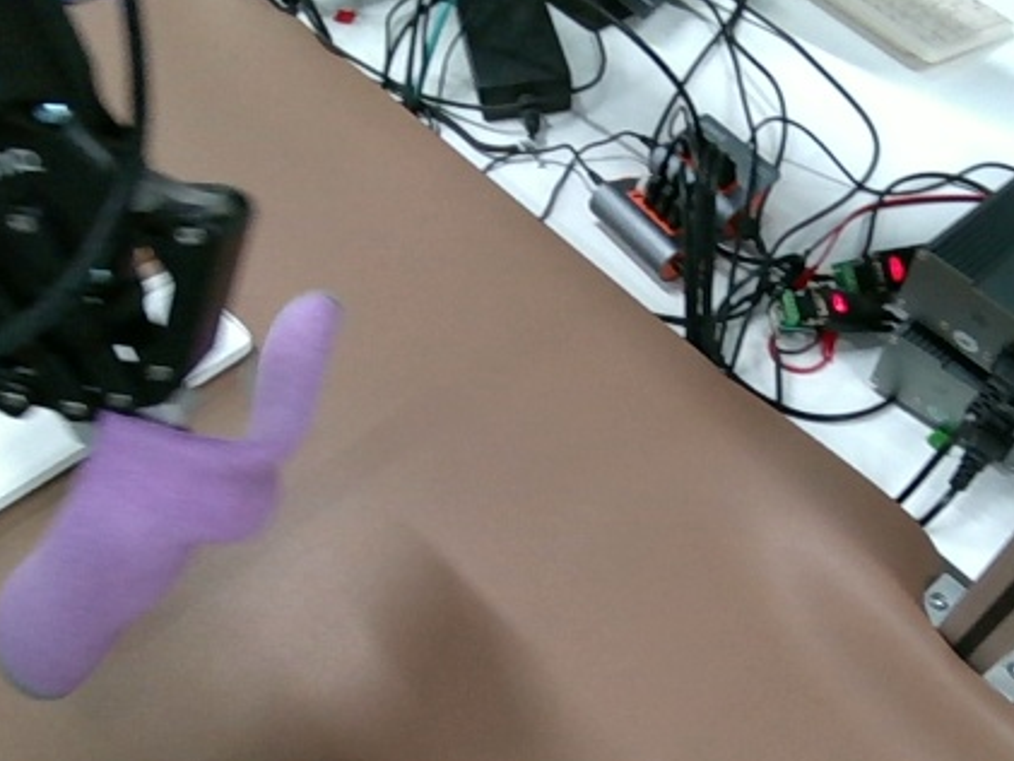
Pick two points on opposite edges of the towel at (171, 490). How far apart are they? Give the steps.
Real size ≈ 5.8 cm
Edge pixels: (105, 415), (216, 542)
Size in pixels = sqrt((216 - 105)^2 + (542 - 415)^2) = 169 px
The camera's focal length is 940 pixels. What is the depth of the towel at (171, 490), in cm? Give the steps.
Distance = focal length * real size / size in pixels = 940 * 5.8 / 169 = 32.3 cm
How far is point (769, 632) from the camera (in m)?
0.56
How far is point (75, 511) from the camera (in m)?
0.33
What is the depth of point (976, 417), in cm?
56.9
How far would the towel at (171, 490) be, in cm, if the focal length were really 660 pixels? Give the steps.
Distance = focal length * real size / size in pixels = 660 * 5.8 / 169 = 22.7 cm
